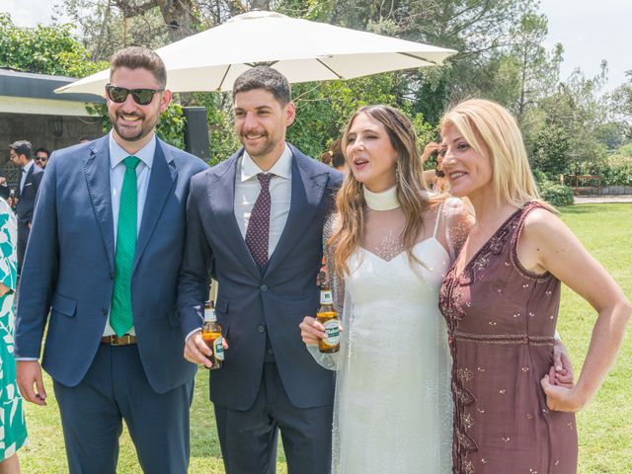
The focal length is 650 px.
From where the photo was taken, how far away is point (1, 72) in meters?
12.6

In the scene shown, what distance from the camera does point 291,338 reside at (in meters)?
3.10

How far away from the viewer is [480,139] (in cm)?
265

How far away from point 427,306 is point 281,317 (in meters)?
0.68

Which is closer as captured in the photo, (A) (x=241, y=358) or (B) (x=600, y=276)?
(B) (x=600, y=276)

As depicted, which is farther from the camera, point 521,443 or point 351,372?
point 351,372

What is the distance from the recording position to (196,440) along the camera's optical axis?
5.43m

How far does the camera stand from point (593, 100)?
37.0 m

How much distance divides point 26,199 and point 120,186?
342 inches

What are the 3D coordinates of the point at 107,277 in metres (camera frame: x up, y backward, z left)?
(-0.19, -3.02, 0.97)

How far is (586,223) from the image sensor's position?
23.1 m

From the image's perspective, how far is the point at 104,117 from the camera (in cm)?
1107

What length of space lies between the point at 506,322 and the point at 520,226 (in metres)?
0.38

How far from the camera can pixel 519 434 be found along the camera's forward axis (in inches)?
99.1

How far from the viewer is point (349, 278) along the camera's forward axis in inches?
121

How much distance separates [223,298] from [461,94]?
30117 millimetres

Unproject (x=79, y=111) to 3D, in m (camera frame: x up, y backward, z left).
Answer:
(2.84, -14.69, 5.34)

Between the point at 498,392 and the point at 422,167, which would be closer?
the point at 498,392

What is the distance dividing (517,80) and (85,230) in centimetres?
3228

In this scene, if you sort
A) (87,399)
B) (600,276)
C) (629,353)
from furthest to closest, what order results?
1. (629,353)
2. (87,399)
3. (600,276)

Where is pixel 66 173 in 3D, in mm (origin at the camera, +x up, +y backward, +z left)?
(308, -3150, 1207)

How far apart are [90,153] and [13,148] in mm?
9093

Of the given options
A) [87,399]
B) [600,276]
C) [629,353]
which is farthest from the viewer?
[629,353]
